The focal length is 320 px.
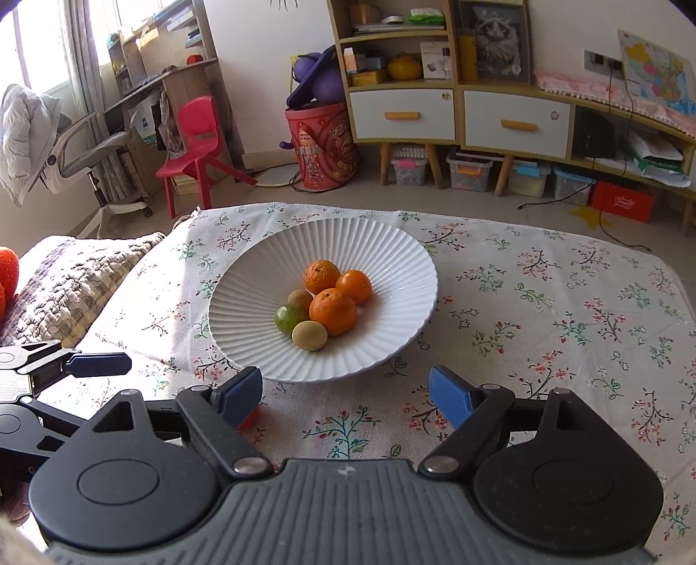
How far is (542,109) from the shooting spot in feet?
2.47

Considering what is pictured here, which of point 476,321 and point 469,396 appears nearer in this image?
point 469,396

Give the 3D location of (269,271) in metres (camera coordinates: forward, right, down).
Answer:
(0.340, -0.080, -0.026)

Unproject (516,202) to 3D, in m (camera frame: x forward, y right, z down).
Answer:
(1.025, 0.619, -0.336)

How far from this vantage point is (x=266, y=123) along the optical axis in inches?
58.23

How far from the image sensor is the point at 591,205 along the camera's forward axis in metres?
0.92

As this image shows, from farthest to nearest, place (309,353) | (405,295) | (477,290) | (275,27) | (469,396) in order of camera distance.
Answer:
(275,27), (477,290), (405,295), (309,353), (469,396)

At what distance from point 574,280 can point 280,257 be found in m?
0.33

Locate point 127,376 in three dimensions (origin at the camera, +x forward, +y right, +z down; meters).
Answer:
(0.288, -0.238, 0.088)

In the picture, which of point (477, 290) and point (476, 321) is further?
point (477, 290)

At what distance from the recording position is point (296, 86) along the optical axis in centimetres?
112.8

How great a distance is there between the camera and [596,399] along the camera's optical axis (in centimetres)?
19.8

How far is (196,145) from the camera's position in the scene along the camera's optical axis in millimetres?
1316

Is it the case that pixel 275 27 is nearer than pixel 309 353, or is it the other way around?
pixel 309 353

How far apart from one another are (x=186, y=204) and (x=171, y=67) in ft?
2.54

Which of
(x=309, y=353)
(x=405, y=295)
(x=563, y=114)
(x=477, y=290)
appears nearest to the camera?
(x=309, y=353)

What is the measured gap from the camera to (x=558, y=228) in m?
0.89

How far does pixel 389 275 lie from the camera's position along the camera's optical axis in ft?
1.02

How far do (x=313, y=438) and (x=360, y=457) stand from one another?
0.04m

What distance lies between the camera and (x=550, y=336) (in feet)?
0.84

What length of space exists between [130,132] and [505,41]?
1.89m

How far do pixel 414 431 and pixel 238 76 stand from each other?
174.7cm

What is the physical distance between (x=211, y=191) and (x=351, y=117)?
871 millimetres
